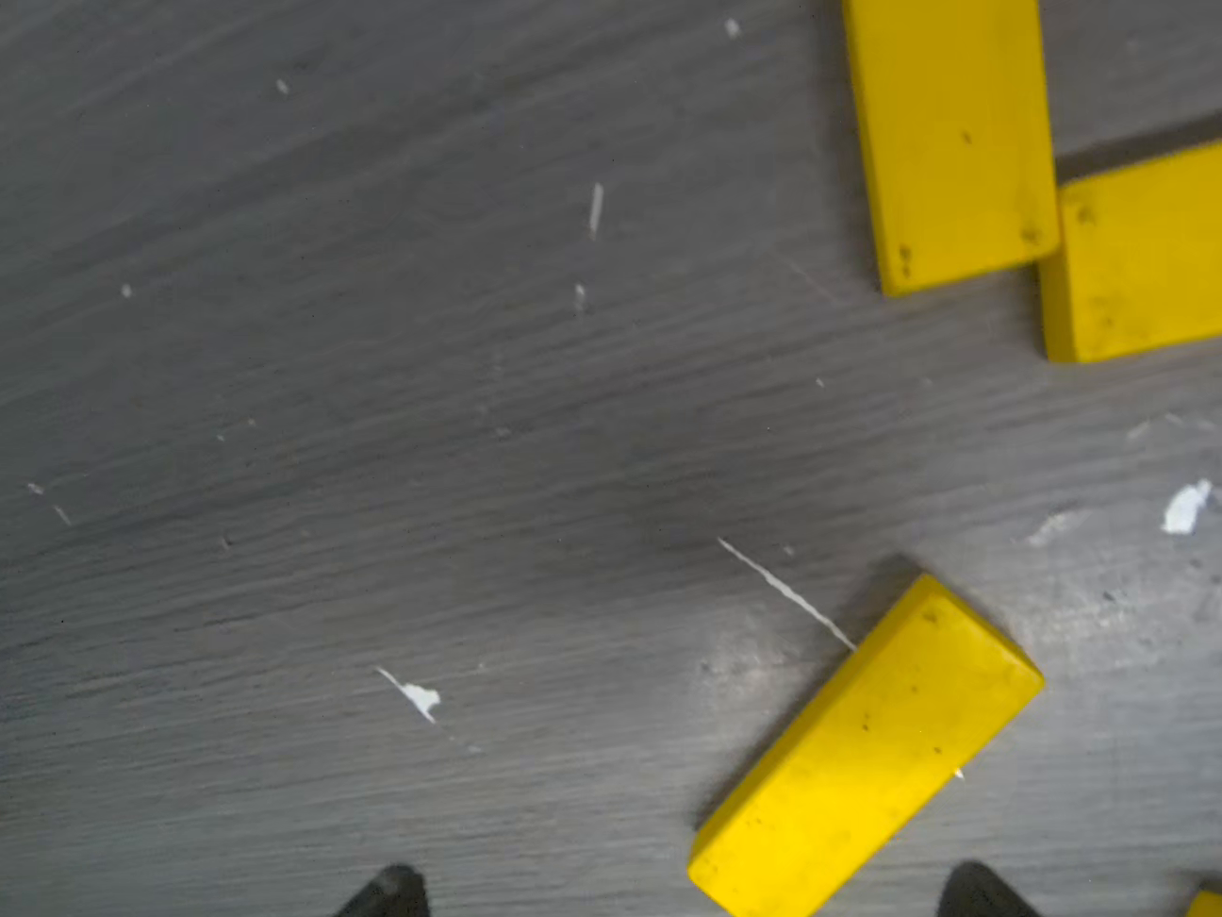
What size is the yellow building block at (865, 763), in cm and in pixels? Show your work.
Real size ≈ 8.7 cm
Opposite edges: (733, 915), (987, 624)
Apparent size = sqrt((987 - 733)^2 + (915 - 624)^2) = 386 px
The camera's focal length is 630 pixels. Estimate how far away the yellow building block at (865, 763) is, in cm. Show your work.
Depth = focal length * real size / apparent size = 630 * 8.7 / 386 = 14.2 cm
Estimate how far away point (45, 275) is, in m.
0.169
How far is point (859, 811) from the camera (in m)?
0.140
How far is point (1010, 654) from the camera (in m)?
0.127
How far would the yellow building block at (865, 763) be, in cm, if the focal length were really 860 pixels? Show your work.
Depth = focal length * real size / apparent size = 860 * 8.7 / 386 = 19.4 cm
